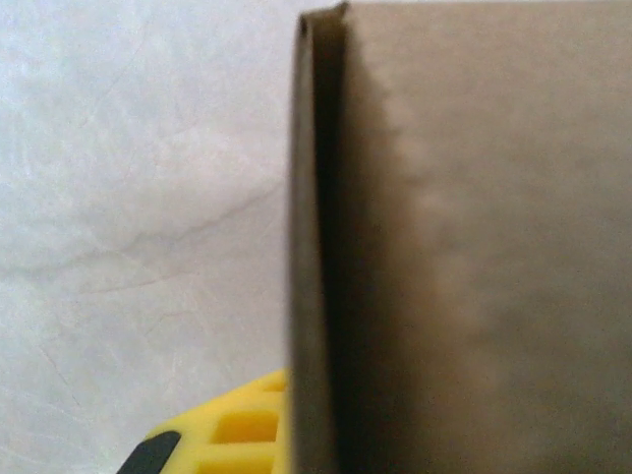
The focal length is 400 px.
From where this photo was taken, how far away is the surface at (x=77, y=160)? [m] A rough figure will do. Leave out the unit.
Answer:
0.14
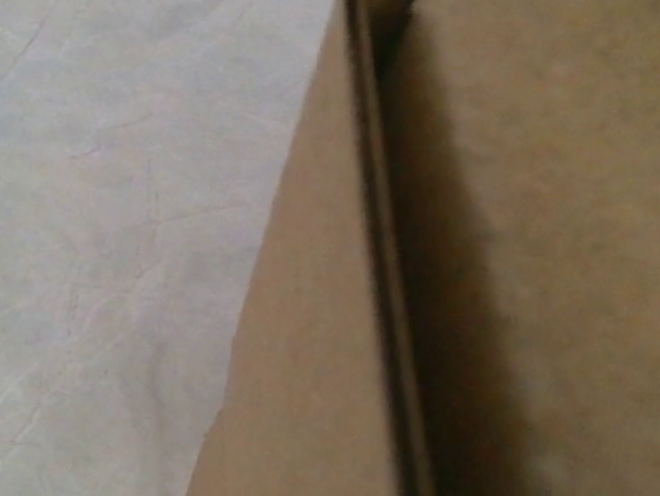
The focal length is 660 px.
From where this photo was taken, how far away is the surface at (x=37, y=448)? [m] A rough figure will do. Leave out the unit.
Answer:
0.14
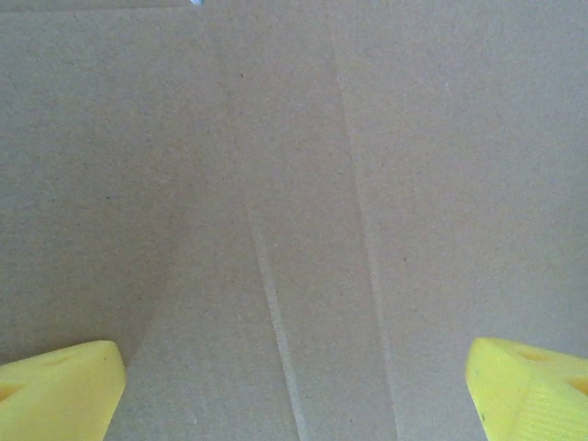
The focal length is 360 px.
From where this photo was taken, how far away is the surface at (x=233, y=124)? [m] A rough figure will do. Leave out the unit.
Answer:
0.10
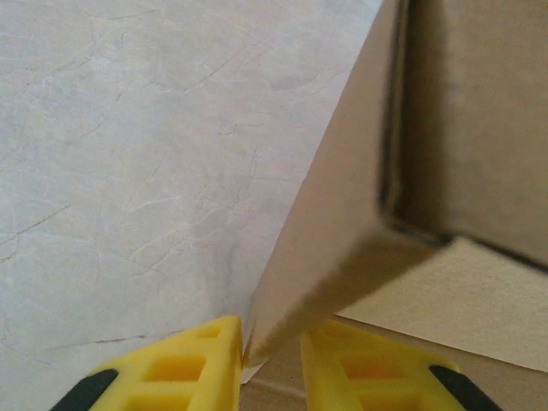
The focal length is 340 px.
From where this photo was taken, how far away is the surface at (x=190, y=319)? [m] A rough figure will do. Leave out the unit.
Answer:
0.14
